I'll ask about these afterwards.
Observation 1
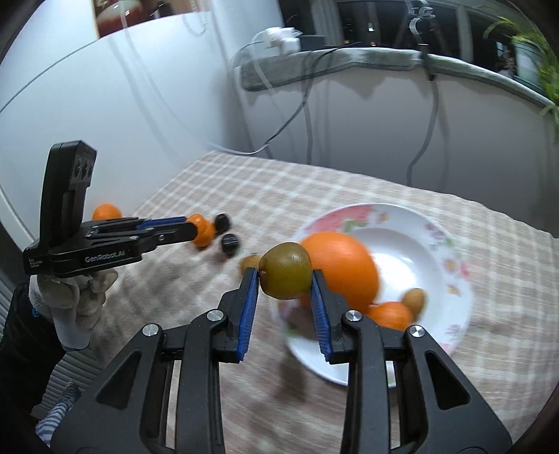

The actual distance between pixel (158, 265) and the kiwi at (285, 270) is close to 23.3 centimetres.
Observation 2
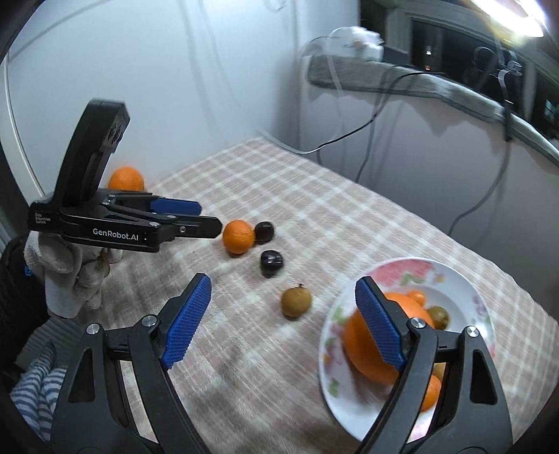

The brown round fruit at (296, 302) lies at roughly 17.4 centimetres from the camera.
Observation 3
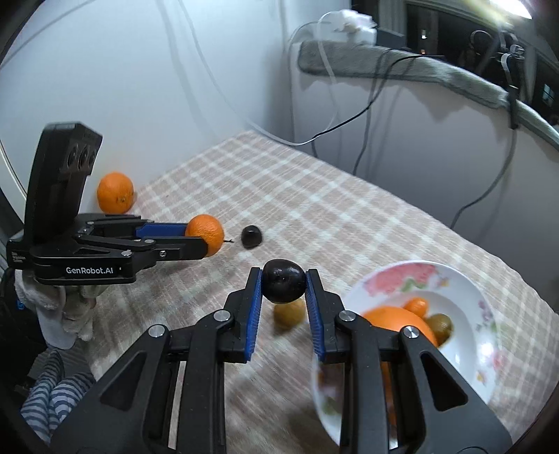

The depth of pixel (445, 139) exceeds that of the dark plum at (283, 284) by 16.8 centimetres.
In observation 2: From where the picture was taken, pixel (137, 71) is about 23.3 centimetres away.
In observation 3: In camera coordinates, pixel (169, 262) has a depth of 22.5 centimetres.
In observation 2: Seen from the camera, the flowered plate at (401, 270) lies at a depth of 18.0 centimetres.
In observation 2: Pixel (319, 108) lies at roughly 48.0 centimetres from the camera.
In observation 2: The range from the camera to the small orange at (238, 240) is 22.7 centimetres.
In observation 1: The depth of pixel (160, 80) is 34.6 centimetres.
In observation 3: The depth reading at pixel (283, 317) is 16.1 centimetres.
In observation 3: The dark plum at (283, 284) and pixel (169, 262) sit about 17.6 centimetres from each other.
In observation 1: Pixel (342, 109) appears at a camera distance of 40.2 centimetres.
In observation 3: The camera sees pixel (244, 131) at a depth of 44.4 centimetres.
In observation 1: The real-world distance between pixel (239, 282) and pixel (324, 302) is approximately 15.1 centimetres.
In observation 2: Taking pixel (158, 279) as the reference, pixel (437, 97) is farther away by 3.4 centimetres.
